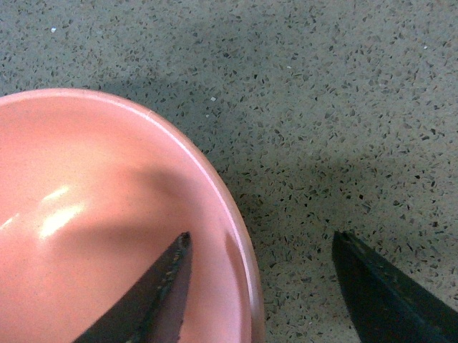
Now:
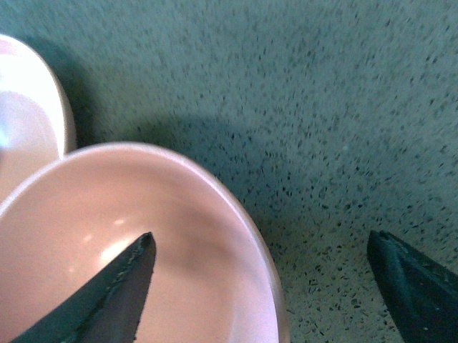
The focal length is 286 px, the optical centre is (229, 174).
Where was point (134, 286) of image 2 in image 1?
on the gripper
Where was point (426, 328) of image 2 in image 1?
on the gripper
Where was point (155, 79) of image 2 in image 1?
out of view
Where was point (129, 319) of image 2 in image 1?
on the gripper
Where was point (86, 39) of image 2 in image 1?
out of view
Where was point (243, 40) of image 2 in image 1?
out of view
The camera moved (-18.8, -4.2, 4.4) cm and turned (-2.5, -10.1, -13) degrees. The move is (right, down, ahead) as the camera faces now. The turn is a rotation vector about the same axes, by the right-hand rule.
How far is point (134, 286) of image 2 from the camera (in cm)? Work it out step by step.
Match in image 1: it moves with the camera, so can't triangulate
Depth ≈ 8.3 cm
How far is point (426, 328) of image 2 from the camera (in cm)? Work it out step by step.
Match in image 1: it moves with the camera, so can't triangulate
Depth ≈ 7.5 cm
